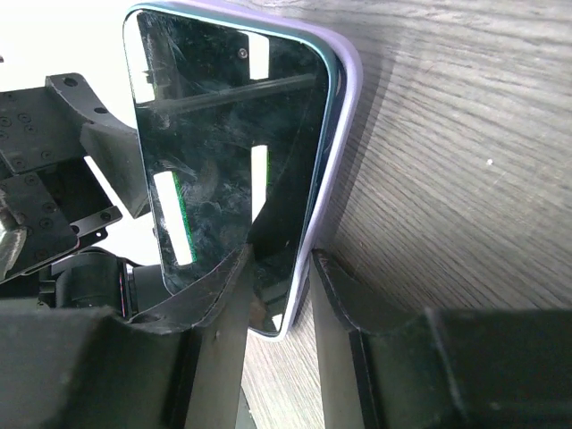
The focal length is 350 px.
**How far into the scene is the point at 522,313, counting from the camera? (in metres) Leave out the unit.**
0.034

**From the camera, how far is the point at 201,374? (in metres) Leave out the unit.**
0.063

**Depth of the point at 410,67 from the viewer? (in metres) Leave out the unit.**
0.097

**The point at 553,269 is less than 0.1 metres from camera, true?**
Yes

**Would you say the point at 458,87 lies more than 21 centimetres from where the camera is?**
No

